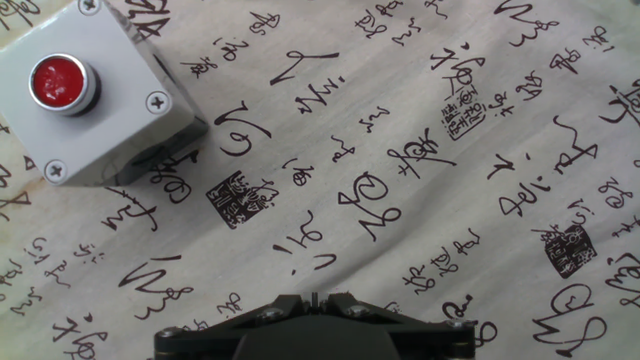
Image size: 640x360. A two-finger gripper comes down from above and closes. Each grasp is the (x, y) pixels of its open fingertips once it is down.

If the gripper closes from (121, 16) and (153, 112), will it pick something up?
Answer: No

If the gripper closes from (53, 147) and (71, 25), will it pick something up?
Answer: Yes

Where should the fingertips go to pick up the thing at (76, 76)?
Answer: [[44, 134], [91, 39]]

